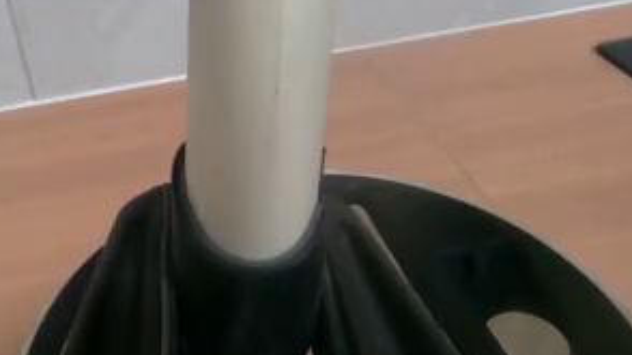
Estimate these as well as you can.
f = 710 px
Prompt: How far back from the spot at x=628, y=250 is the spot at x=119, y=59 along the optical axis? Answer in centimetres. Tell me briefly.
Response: 13.2 cm farther.

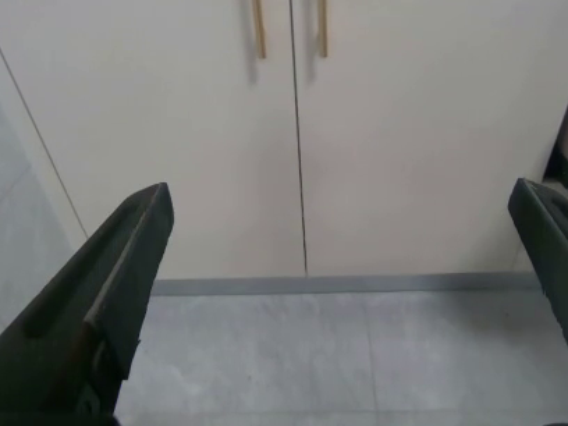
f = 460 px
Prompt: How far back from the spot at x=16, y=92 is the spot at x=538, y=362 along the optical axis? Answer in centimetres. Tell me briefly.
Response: 17.9 cm farther.

